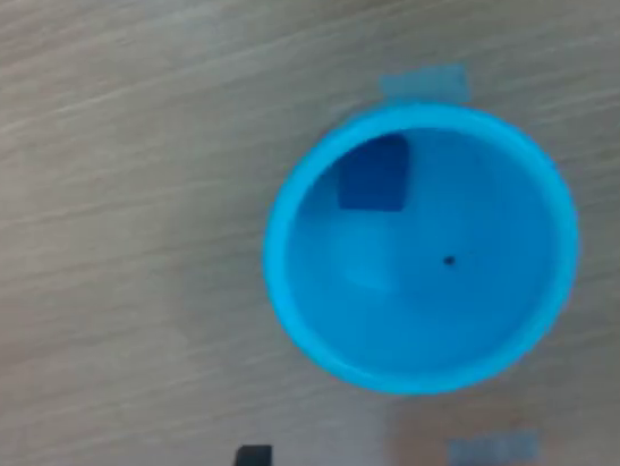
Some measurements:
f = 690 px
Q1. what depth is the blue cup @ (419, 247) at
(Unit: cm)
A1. 29.4 centimeters

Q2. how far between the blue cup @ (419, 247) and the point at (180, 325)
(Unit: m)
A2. 0.114 meters

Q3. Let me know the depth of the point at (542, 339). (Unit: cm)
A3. 31.1 centimeters

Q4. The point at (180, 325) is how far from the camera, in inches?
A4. 12.5 inches

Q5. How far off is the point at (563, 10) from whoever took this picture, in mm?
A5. 261 millimeters

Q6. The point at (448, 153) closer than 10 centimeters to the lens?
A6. no

